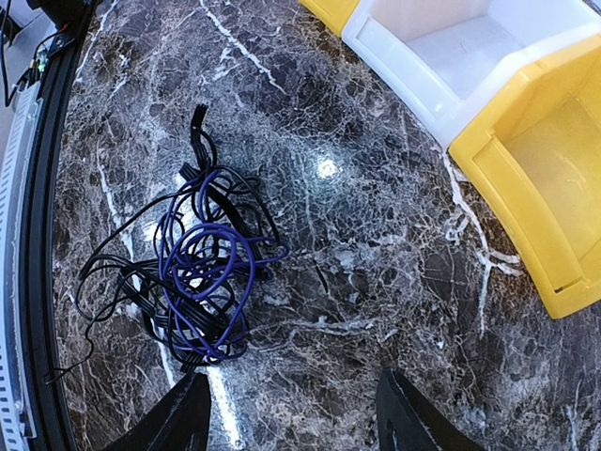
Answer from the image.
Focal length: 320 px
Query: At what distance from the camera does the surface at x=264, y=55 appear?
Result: 25.8 cm
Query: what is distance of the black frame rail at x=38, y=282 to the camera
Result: 23.2 cm
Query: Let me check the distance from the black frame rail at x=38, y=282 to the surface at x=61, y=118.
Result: 19.2 cm
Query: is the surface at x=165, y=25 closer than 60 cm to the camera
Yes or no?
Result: yes
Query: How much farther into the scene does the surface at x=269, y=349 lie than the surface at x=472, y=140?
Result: 2.7 cm
